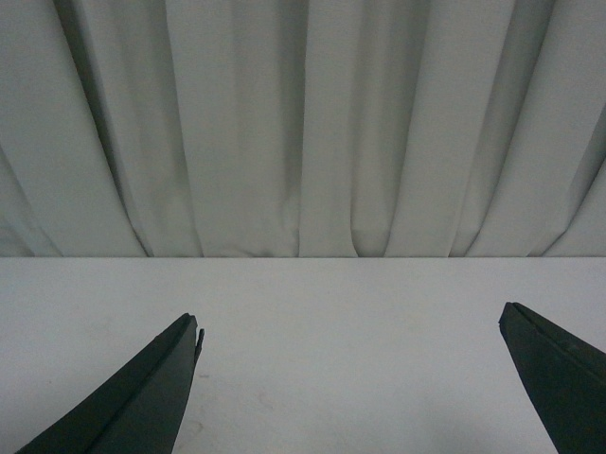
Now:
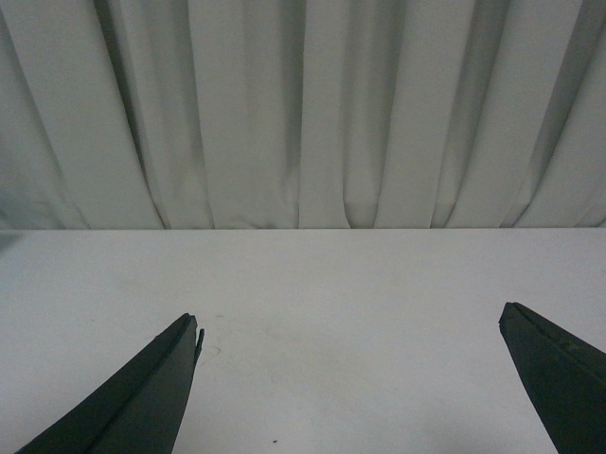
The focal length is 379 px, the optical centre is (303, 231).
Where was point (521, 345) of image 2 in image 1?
on the gripper
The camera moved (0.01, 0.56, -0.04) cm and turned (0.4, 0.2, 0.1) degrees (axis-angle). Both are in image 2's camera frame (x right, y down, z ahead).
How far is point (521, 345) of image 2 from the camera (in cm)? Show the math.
Same point in image 1: it moves with the camera, so can't triangulate
Depth ≈ 9.0 cm
